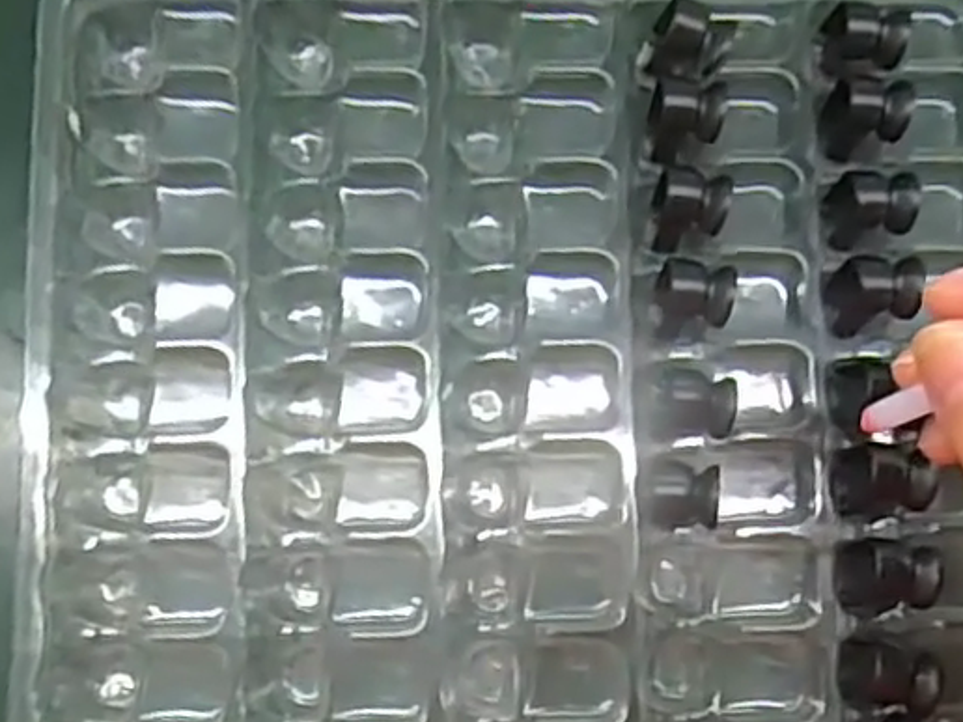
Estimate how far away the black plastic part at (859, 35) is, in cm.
30.2
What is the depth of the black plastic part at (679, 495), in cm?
28.5
